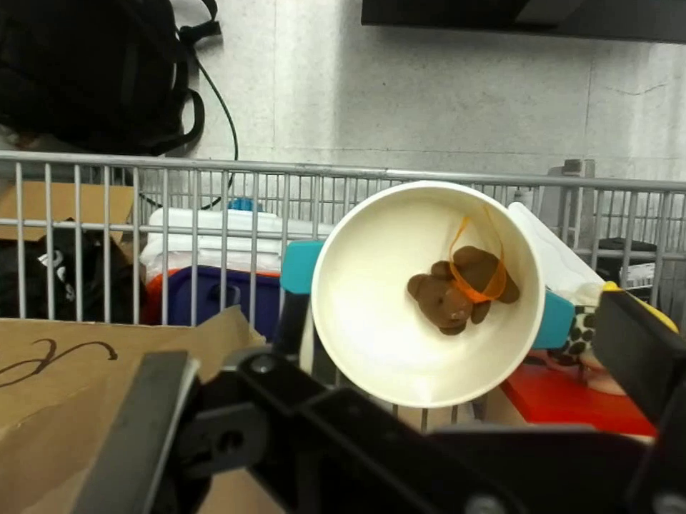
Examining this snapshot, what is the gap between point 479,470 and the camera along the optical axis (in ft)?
0.259

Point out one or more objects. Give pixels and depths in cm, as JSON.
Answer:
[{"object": "orange ribbon", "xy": [477, 294], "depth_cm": 30.5}, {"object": "brown plush toy", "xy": [449, 296], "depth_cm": 30.5}, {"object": "rack", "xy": [363, 172], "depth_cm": 32.9}, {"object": "white pot", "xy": [366, 293], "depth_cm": 31.6}]

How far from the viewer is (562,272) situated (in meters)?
0.318

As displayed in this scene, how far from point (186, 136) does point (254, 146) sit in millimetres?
128

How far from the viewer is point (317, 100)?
1034mm

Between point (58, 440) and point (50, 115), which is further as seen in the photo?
point (50, 115)

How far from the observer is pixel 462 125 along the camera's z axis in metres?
1.012

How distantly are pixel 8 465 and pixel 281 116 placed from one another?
37.05 inches

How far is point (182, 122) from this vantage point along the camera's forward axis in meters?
1.047

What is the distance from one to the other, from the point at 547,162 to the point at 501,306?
2.594 feet

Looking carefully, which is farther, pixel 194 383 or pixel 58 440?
pixel 58 440

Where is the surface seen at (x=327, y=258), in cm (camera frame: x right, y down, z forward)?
(-0.8, 0.1, 28.6)

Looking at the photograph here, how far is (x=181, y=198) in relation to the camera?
3.386ft

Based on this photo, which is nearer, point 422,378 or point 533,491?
point 533,491

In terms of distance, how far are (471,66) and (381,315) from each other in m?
0.819

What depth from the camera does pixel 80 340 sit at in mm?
319

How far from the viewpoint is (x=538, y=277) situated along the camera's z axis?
10.63 inches

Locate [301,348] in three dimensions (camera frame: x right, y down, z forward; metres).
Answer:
(-0.010, 0.022, 0.128)
